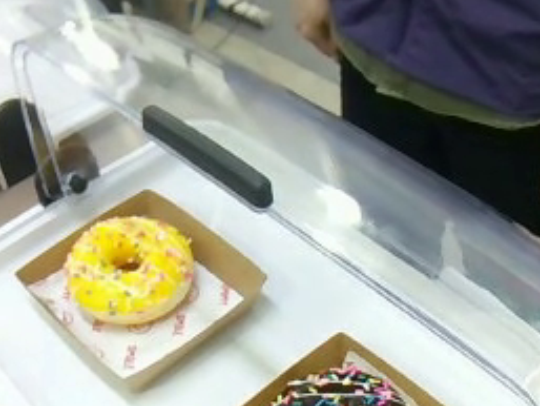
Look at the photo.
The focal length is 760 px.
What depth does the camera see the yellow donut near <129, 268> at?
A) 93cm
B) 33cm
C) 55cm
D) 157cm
C
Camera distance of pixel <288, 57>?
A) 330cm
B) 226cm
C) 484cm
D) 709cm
B
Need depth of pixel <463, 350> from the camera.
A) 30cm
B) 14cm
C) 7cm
A
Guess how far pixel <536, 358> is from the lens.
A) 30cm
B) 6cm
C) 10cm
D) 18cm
A
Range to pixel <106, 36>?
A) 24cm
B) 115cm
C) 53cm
C
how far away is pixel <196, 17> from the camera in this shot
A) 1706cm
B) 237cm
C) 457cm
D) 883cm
B
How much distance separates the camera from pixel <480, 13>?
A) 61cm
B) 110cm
A
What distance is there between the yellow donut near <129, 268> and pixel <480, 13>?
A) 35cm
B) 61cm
A
